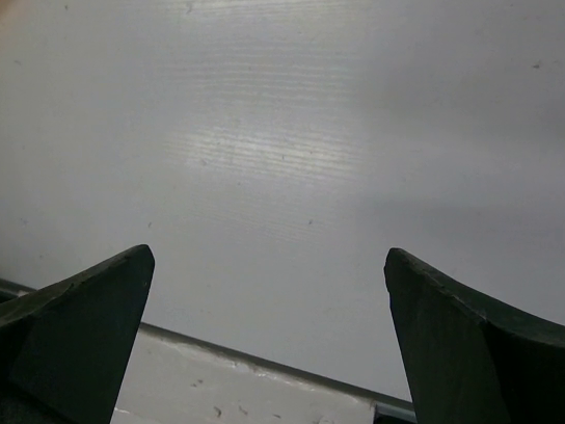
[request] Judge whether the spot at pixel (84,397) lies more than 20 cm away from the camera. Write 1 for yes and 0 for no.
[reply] 0
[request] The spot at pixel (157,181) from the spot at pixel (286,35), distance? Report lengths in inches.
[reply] 6.1
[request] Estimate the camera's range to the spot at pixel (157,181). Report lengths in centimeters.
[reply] 33.1
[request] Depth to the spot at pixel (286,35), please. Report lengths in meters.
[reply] 0.252
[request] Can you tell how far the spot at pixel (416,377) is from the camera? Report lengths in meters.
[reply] 0.115
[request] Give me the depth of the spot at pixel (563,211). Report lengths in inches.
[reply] 9.1
